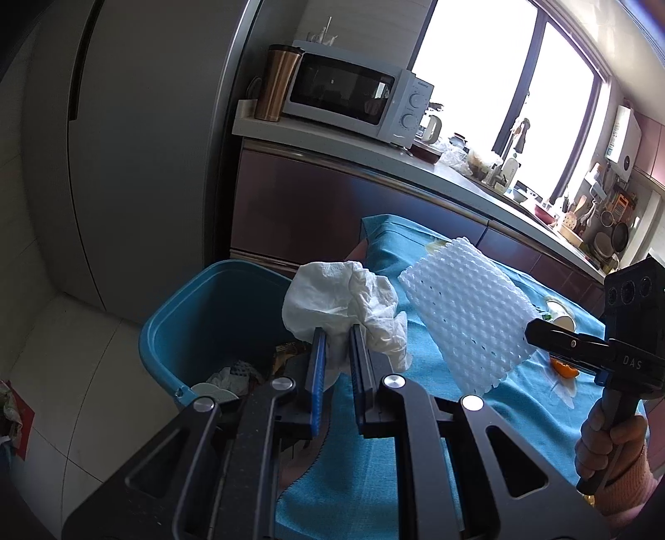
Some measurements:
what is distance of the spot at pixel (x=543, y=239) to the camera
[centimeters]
Its depth is about 69 centimeters.
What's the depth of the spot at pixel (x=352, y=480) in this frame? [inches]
Depth: 5 inches.
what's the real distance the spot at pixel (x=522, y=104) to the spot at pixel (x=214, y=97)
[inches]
60 inches
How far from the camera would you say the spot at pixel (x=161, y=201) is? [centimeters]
The depth is 49 centimeters.
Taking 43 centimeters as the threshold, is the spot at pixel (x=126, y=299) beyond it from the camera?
Yep.
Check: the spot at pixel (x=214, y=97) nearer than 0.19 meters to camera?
Nope.
